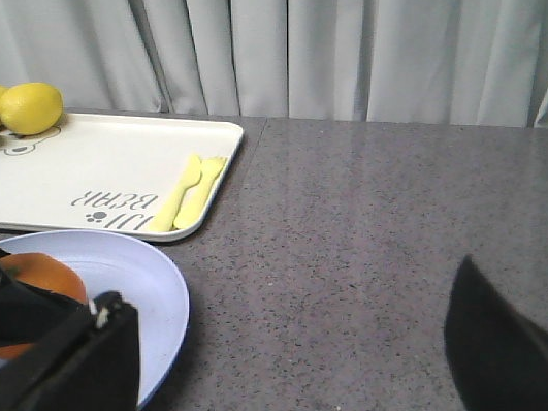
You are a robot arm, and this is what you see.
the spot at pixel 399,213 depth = 51.3 cm
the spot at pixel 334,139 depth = 66.6 cm
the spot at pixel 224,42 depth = 69.5 cm
